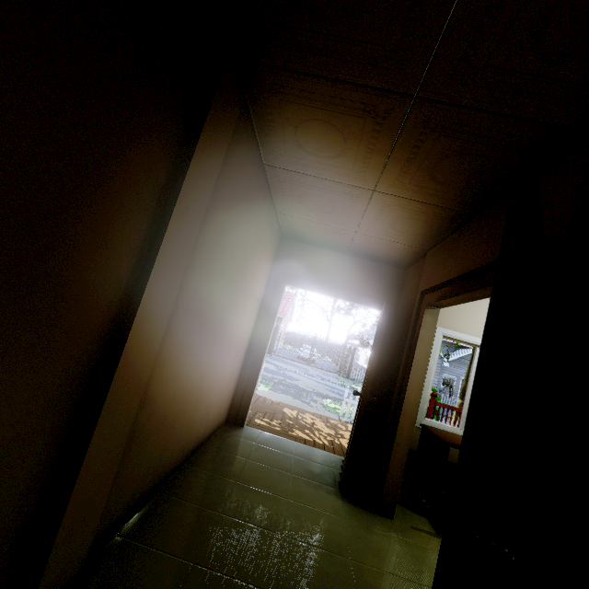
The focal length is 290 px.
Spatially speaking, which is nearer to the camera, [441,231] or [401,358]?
[441,231]

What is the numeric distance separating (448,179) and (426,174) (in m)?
0.16

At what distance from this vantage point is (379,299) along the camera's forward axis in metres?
4.28

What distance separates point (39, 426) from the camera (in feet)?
3.30

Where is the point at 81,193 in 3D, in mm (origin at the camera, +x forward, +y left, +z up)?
(922, 667, 316)

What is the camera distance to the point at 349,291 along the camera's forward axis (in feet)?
14.2

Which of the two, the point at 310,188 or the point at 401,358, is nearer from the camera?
the point at 310,188

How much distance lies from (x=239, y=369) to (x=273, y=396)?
6985 mm

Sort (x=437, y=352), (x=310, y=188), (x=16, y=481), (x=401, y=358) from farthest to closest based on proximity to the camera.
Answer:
(x=437, y=352), (x=401, y=358), (x=310, y=188), (x=16, y=481)

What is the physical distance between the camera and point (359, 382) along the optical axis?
24219 mm

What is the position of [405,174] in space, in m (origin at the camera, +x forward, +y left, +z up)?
(2.20, -0.83, 0.90)

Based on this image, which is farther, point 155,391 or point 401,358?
point 401,358

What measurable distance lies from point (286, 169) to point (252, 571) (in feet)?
9.53

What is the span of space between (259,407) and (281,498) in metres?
2.74

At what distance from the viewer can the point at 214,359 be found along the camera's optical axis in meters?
2.79

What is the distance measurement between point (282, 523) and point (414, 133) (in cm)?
294

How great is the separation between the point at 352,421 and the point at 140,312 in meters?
9.13

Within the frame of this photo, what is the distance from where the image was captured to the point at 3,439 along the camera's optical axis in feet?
2.92

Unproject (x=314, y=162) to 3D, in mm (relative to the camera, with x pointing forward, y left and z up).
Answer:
(2375, -160, 1065)

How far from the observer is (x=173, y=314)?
68.3 inches

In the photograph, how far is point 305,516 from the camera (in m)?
2.48

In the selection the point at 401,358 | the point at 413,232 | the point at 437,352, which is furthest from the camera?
the point at 437,352

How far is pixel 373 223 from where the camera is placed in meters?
3.15
